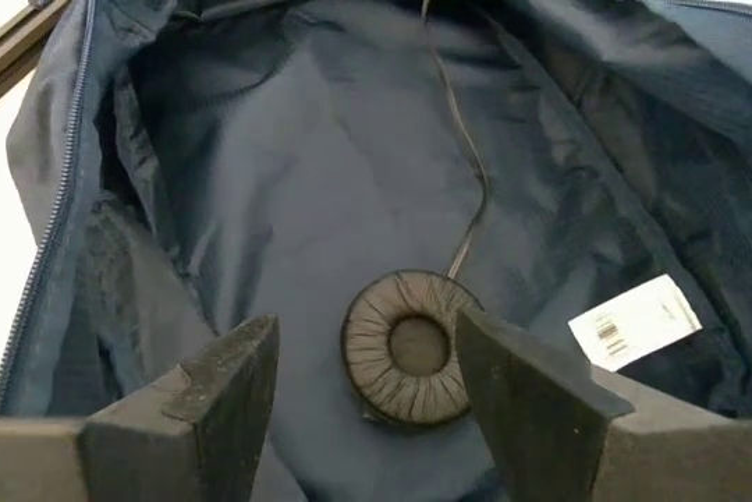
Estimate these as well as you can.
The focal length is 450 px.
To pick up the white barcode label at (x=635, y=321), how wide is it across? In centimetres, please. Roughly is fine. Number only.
3
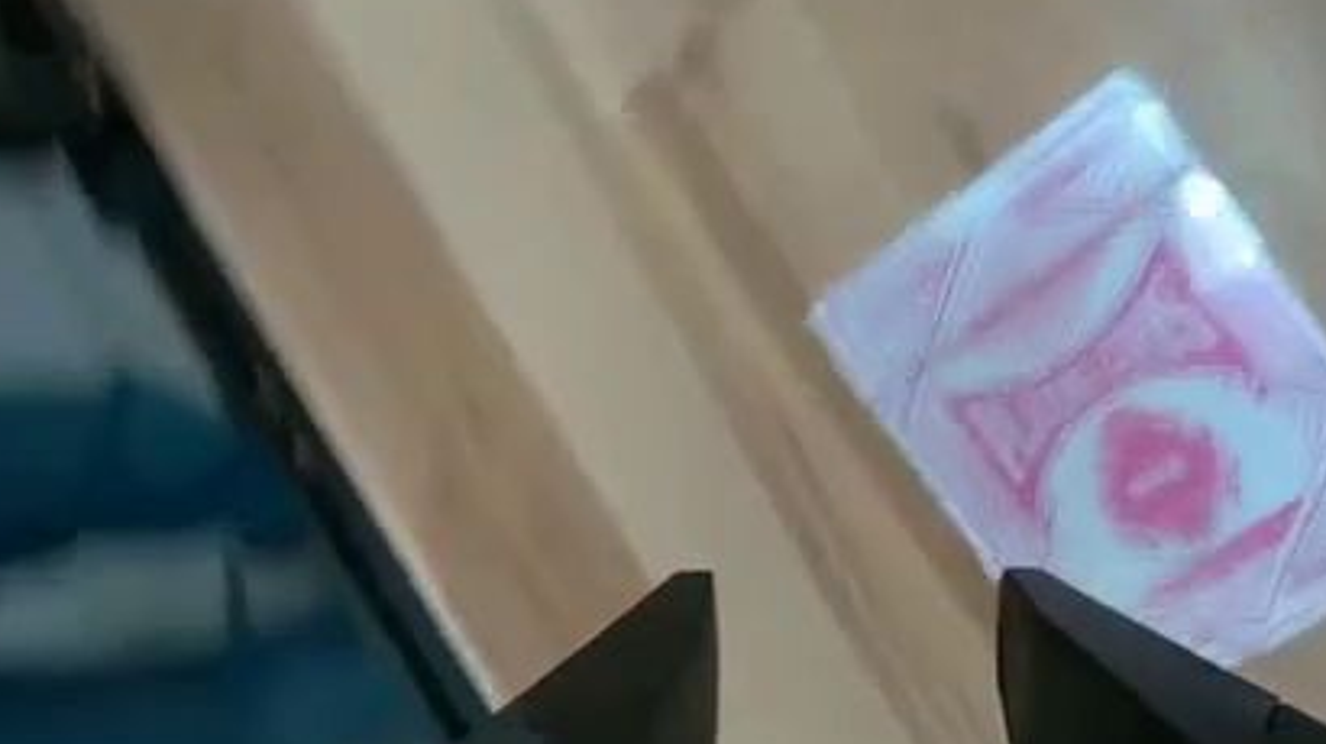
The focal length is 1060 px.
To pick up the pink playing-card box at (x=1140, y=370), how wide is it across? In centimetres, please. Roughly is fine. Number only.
7
